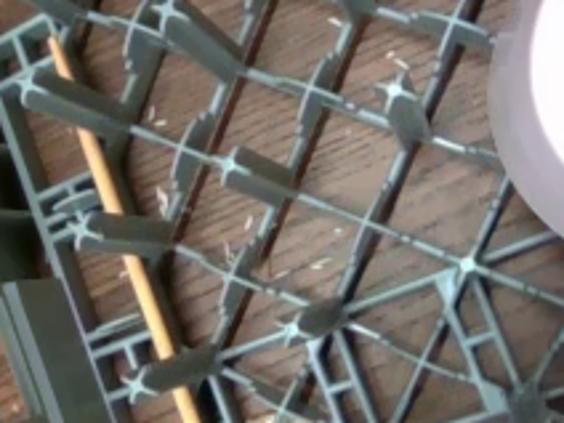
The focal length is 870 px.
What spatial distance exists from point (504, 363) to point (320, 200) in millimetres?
89

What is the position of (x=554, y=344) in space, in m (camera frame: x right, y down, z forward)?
(0.093, 0.047, 0.318)

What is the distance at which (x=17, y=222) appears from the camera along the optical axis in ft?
1.128

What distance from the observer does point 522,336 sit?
12.73 inches

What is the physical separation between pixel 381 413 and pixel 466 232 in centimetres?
7.4

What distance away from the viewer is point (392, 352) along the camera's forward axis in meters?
0.332

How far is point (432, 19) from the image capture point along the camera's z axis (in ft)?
1.101

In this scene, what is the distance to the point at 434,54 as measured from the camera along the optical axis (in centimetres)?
34.2

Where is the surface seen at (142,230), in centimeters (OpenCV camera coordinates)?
(-5.5, 0.7, 33.1)

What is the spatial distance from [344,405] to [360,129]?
0.106m

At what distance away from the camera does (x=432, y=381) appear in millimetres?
329

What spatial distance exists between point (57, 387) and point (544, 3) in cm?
20.7

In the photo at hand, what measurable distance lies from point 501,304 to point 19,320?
0.175 meters

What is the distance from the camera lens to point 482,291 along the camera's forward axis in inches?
12.73

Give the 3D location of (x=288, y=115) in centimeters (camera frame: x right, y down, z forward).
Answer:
(0.1, -3.7, 35.3)

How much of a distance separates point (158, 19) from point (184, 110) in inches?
1.52

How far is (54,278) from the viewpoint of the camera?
34.9 centimetres

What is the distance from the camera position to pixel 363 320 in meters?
0.337
